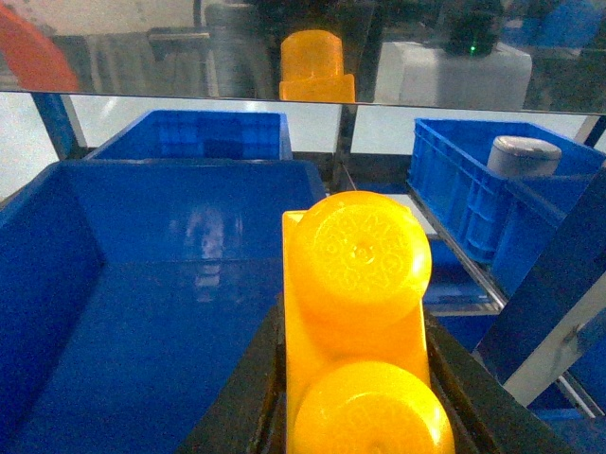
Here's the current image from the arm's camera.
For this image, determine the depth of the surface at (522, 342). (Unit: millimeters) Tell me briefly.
Looks like 251 millimetres.

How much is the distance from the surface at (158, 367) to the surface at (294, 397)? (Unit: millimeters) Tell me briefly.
Estimated: 442 millimetres.

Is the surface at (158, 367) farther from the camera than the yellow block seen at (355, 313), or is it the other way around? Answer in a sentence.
The surface at (158, 367) is more distant.

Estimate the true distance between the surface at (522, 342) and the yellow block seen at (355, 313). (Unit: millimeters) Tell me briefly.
Looks like 232 millimetres.

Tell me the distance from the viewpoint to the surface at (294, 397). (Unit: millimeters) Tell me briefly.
71 millimetres.

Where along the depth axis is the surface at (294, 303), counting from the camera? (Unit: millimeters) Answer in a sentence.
That's 78 millimetres.

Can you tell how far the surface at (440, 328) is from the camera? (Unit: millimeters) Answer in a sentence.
I'd estimate 80 millimetres.

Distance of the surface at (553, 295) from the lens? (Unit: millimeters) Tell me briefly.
223 millimetres.

